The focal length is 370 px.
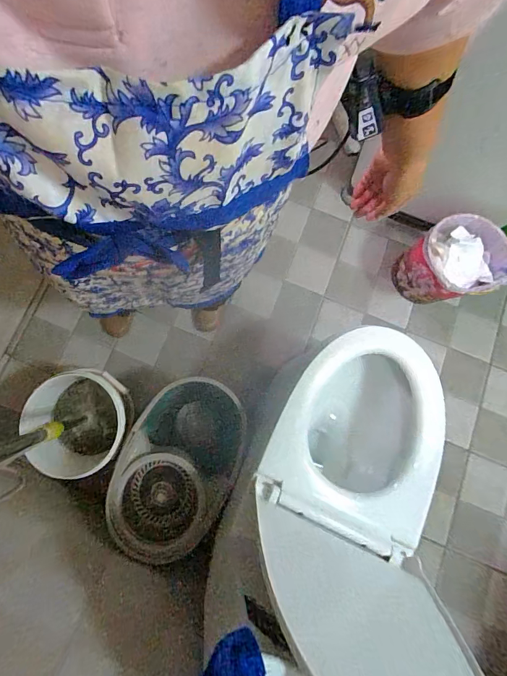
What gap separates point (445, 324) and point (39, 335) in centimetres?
144.1

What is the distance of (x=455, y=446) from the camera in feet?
4.485

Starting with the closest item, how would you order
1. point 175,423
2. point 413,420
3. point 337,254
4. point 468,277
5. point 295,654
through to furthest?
point 295,654 → point 413,420 → point 175,423 → point 468,277 → point 337,254

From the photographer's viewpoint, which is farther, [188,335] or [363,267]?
[363,267]

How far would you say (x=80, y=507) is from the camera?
0.918 meters

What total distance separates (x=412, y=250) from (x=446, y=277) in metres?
0.180

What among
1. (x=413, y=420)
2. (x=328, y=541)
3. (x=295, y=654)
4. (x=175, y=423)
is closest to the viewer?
(x=295, y=654)

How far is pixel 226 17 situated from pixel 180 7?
1.8 cm

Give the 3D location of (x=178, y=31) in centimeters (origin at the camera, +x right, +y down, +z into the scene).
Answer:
(-2.9, -12.1, 13.1)

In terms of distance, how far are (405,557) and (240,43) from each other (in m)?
0.971

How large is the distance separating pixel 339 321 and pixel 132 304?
0.870m

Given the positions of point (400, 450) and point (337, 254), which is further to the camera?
point (337, 254)

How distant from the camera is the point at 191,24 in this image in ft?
0.428

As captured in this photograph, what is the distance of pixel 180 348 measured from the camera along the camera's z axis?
3.997ft

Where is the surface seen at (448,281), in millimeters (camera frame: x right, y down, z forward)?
(556, -176, 1166)

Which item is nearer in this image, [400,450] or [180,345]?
[400,450]

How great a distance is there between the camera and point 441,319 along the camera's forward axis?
1.475 meters

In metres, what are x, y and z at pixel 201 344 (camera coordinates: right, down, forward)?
(-0.178, 0.013, 1.217)

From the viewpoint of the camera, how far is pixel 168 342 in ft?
4.008

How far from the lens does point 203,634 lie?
802 mm

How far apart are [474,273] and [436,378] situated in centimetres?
45.5

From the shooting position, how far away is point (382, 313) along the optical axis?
1.335 meters

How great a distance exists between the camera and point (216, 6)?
0.128m
